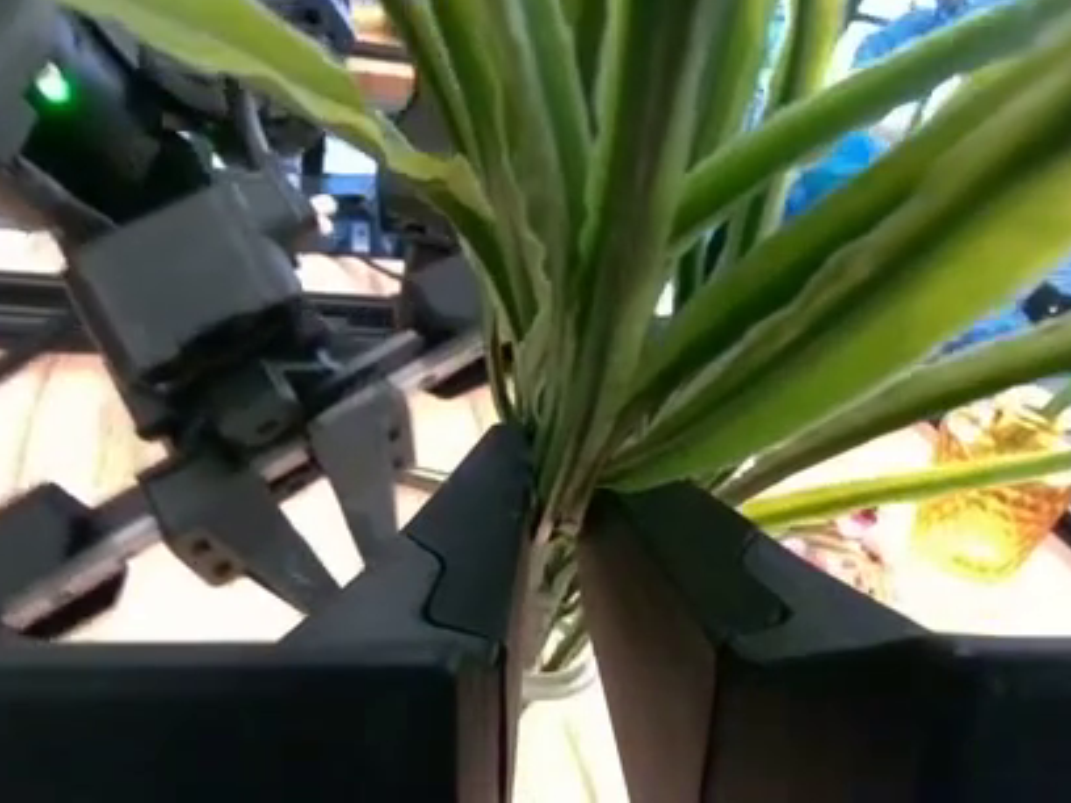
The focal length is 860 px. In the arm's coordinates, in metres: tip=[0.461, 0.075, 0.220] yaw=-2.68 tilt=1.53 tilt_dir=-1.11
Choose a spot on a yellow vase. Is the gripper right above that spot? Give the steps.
Yellow vase: pixel (983, 526)
Going straight down, the gripper lands: below the picture
Offset right in the picture ≈ 0.291 m
Offset up in the picture ≈ 0.291 m
Picture right, in the arm's axes = (cos(yaw), sin(yaw)) = (cos(-2.68), sin(-2.68)) = (-0.895, -0.445)
Picture up, in the arm's axes = (-sin(yaw), cos(yaw)) = (0.445, -0.895)
Move = offset right · picture right + offset up · picture up = 0.291 · (-0.895, -0.445) + 0.291 · (0.445, -0.895) = (-0.131, -0.390) m
Target = tip + move = (0.461, 0.075) + (-0.131, -0.390) = (0.330, -0.315) m
Distance to move = √((-0.131)² + (-0.390)²) = 0.411 m
Lined up (within 0.02 m)? 0.411 ≥ 0.02, so no
